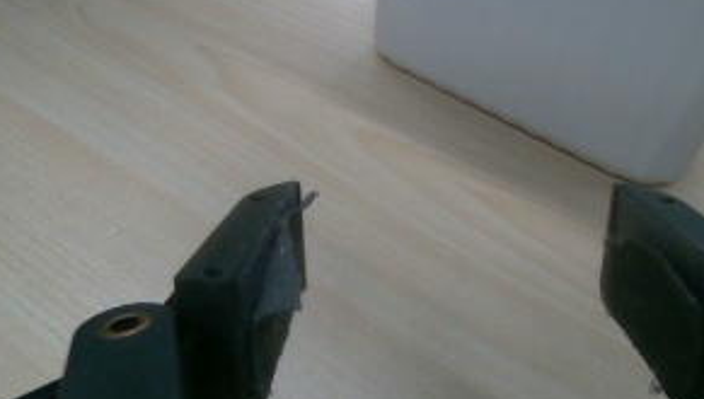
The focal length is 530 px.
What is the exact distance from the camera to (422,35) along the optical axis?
21.3 cm

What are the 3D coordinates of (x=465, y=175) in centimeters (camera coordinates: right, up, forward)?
(4.1, 0.9, 18.6)

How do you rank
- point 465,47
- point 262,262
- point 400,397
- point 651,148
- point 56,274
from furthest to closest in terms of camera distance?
1. point 465,47
2. point 651,148
3. point 56,274
4. point 400,397
5. point 262,262

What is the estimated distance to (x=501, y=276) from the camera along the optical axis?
0.154 metres

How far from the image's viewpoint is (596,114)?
0.180 m

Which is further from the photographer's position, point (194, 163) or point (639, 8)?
point (194, 163)

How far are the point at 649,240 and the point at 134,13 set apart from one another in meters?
0.242

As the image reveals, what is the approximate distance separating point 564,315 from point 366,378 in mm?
60

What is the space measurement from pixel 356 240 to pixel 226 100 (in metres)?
0.084

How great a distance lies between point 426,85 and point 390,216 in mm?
80

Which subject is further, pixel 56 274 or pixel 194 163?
pixel 194 163

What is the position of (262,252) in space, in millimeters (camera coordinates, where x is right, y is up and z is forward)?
(-13, -8, 77)

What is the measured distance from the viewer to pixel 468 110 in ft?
0.702

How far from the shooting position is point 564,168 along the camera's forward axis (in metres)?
0.192

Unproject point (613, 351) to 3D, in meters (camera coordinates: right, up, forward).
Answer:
(0.071, -0.042, 0.138)

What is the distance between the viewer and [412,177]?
18.2 centimetres

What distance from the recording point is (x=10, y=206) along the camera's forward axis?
0.536 feet

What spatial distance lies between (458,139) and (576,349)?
0.298 feet

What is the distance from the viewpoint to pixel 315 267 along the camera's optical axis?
154mm

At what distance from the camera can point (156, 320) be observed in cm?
6.6

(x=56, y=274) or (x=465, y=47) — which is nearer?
(x=56, y=274)

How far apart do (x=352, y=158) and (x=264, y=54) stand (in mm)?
76

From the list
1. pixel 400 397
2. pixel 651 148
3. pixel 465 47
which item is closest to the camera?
pixel 400 397
